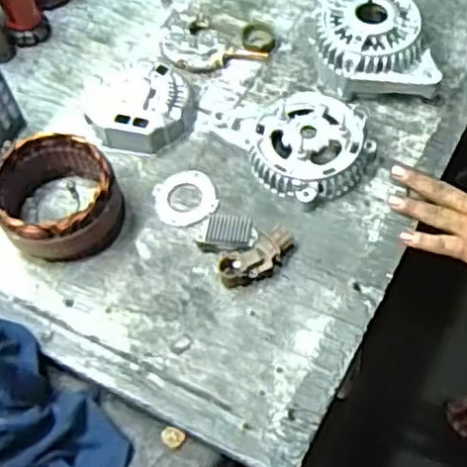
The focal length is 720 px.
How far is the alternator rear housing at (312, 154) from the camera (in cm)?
73.7
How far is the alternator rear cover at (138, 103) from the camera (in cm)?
76.7
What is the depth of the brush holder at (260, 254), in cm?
68.4
